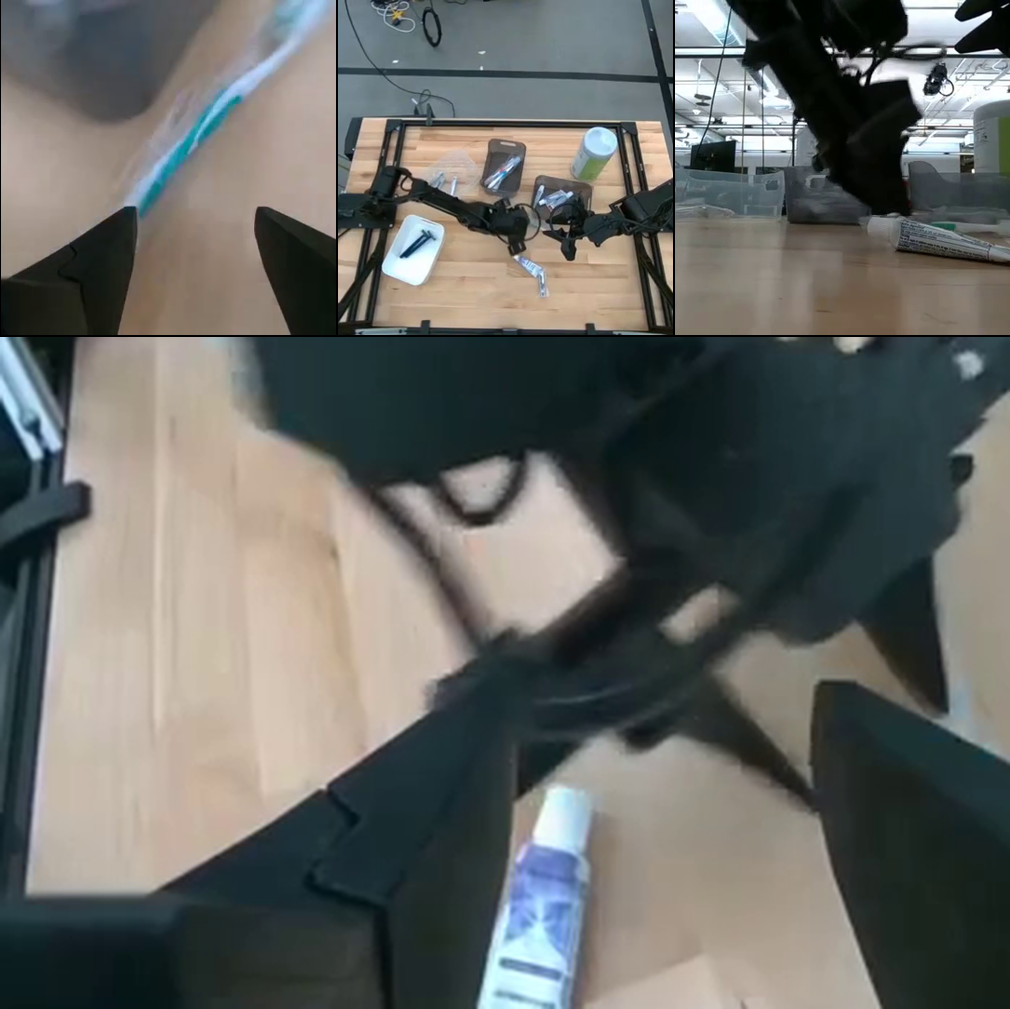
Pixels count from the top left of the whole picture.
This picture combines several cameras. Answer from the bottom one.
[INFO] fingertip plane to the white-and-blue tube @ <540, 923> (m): 0.127
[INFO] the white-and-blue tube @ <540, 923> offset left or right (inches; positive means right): -1.1
